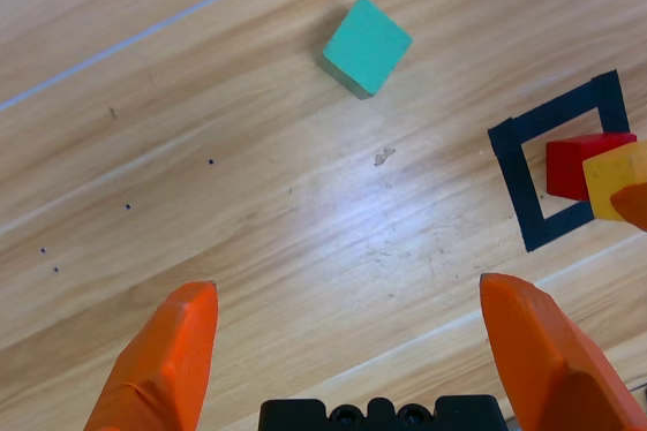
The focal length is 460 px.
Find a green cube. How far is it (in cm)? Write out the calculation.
Position in the image: (366, 47)
Edges: (337, 29), (393, 69)
Apparent size = sqrt((393 - 337)^2 + (69 - 29)^2) = 69 px
True size: about 4.0 cm
Distance = focal length * true size / apparent size = 460 * 4.0 / 69 = 26.7 cm
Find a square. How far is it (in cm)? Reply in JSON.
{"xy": [557, 160], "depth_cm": 32.6}
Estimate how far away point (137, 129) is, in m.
0.306
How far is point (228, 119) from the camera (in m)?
0.310
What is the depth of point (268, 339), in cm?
36.0
